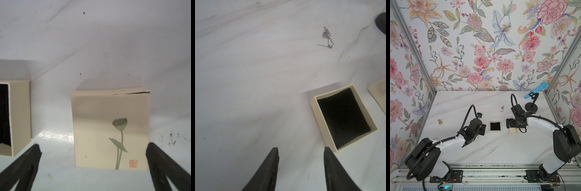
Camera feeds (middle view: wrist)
(1) aligned with the foam located at x=343, y=115 within 2 inches?
Solution: no
(2) Lateral offset, tool tip to the box located at x=322, y=125?
Solution: right by 1.4 inches
(3) what's the forward distance to the box located at x=322, y=125 from the fingertips along the gripper's pointing direction
Solution: about 2.9 inches
(4) How much more must the gripper move forward for its fingers to be level with the foam located at x=343, y=115?
Solution: about 3.7 inches
